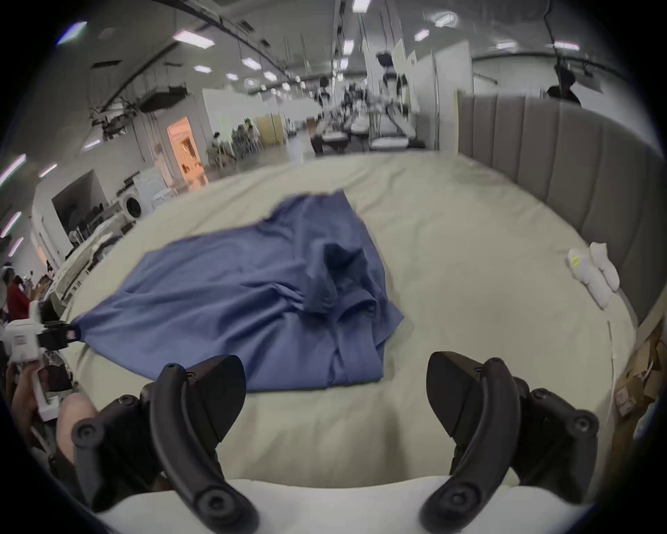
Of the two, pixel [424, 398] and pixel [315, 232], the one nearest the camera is pixel [424, 398].
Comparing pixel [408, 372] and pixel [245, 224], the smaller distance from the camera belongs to pixel [408, 372].
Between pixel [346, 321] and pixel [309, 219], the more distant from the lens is pixel [309, 219].
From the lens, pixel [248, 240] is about 315 mm away.
